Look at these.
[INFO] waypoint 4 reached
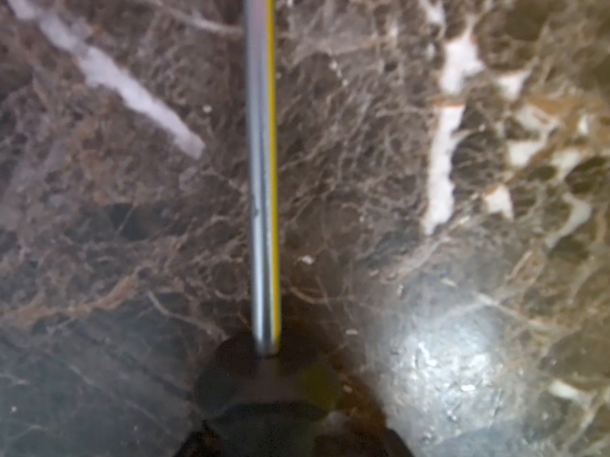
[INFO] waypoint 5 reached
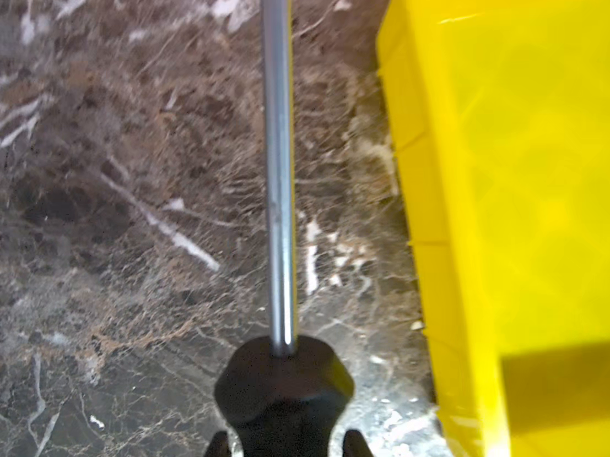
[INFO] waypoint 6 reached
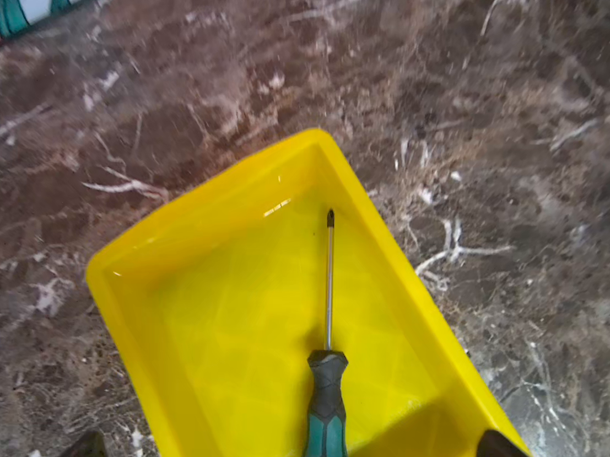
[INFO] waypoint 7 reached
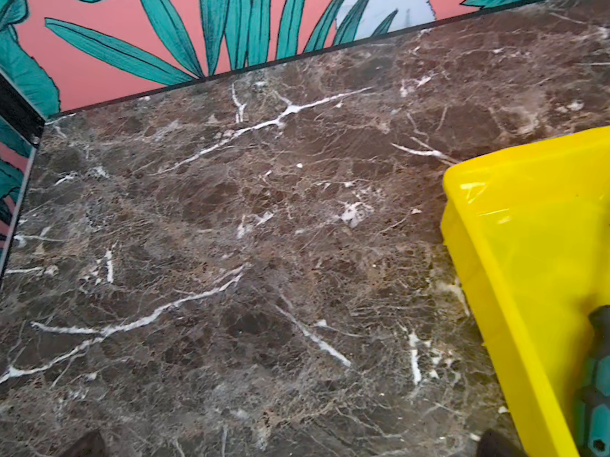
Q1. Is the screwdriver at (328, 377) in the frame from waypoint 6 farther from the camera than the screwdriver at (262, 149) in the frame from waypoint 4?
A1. Yes

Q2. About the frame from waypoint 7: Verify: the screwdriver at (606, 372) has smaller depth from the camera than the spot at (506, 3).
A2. Yes

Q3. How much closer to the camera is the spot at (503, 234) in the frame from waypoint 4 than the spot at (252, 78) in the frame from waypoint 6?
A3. 26.0 cm

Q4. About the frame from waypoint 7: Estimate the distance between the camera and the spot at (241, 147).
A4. Around 44.6 cm

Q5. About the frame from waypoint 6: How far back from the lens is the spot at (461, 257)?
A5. Around 30.3 cm

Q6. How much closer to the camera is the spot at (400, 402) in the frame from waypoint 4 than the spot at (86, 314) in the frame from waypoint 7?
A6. 27.4 cm

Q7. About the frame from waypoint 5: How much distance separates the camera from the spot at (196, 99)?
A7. Around 20.9 cm

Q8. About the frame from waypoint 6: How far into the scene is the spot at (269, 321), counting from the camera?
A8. Around 28.6 cm

